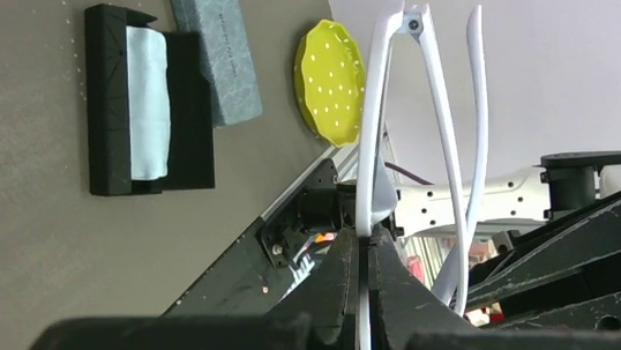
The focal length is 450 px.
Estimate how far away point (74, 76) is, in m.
0.375
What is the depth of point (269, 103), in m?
0.597
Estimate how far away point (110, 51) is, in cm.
37.6
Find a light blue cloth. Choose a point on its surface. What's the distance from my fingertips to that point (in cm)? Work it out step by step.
Where the fingertips would meet: pixel (365, 239), depth ≈ 14.9 cm
Light blue cloth: pixel (150, 125), depth ≈ 42.7 cm
Forward = object depth − fingertip depth = 42.7 − 14.9 = 27.8 cm
Right of the fingertips ≈ -20.3 cm
Down from the fingertips ≈ -7.2 cm
Straight-line distance = √(forward² + right² + down²) = √(27.8² + (-20.3)² + (-7.2)²) = 35.2 cm
